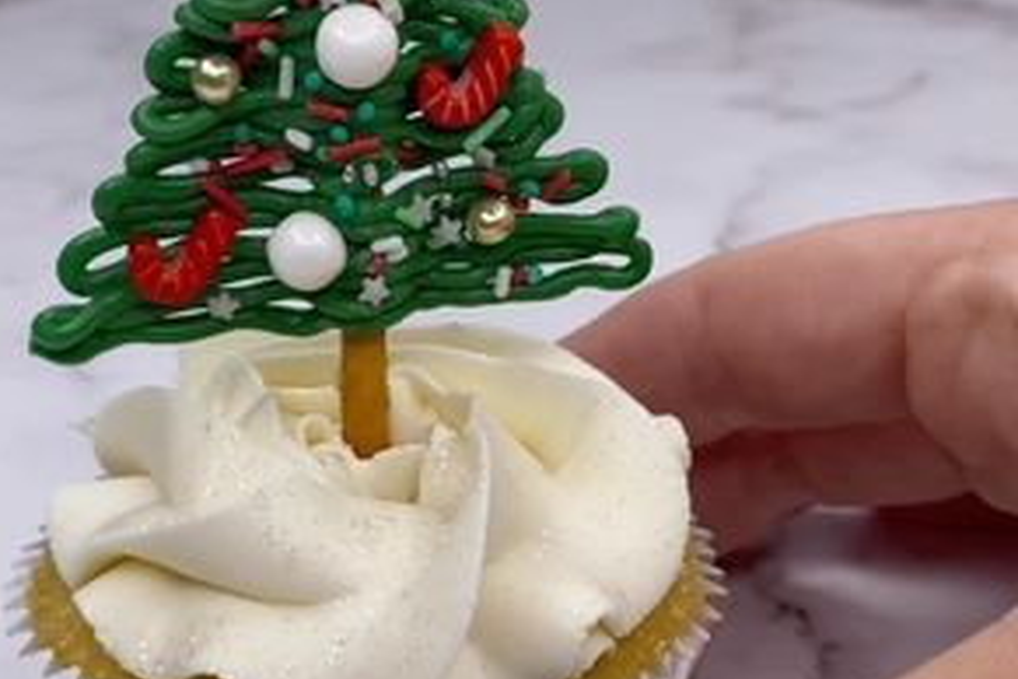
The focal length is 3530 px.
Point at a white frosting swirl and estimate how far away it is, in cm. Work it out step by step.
Pixel: (376, 537)
Edges: (54, 544), (683, 516)
Size in the image = sqrt((683 - 54)^2 + (544 - 516)^2) = 630 px
Physical size: about 6.5 cm
Depth = focal length * physical size / size in the image = 3530 * 6.5 / 630 = 36.4 cm
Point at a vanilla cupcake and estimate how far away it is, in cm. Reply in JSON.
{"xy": [365, 656], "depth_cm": 35.2}
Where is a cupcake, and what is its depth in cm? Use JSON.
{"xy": [327, 446], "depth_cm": 37.7}
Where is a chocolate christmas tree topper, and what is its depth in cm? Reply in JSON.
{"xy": [337, 1], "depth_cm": 36.1}
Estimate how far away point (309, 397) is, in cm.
38.9
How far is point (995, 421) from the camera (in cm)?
40.7
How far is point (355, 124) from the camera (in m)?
0.363
